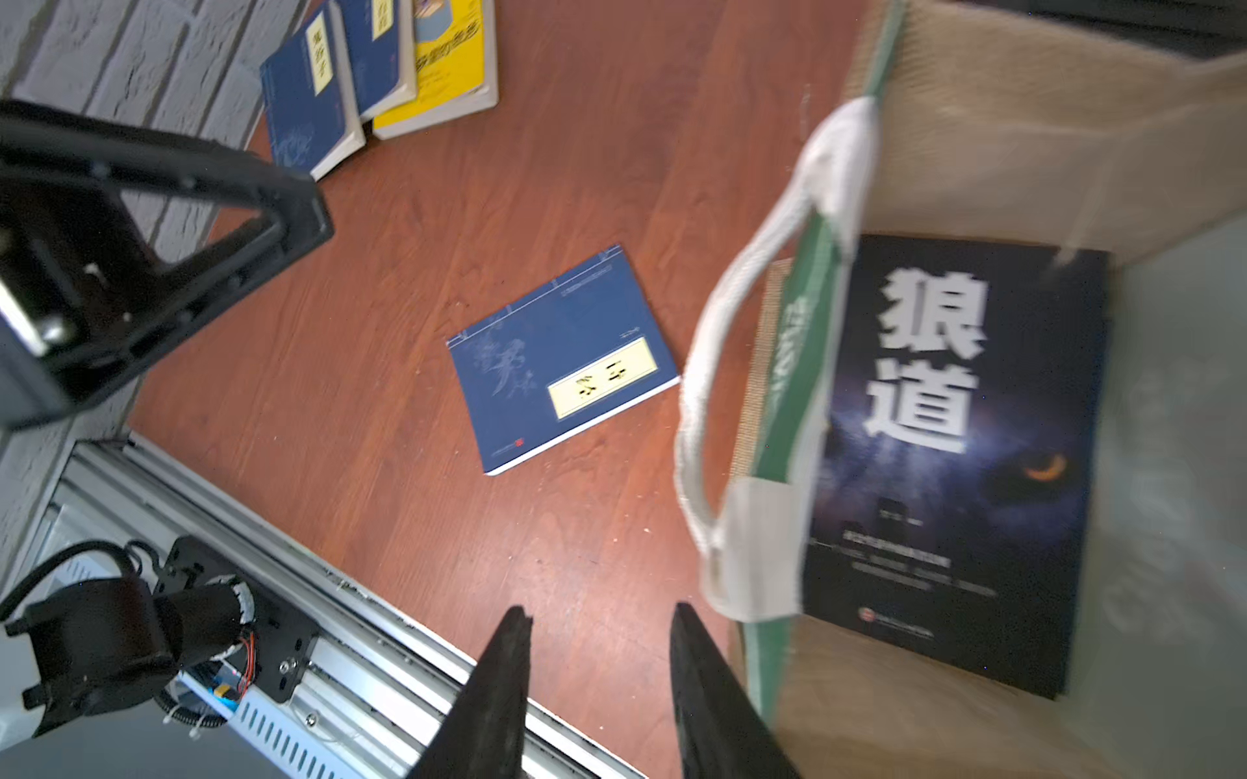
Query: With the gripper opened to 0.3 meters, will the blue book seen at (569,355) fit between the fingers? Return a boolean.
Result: true
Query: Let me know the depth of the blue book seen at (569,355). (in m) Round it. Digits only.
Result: 0.39
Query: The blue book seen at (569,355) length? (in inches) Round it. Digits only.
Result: 7
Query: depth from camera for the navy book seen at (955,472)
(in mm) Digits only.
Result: 231
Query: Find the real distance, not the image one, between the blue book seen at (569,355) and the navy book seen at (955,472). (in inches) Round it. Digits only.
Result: 11
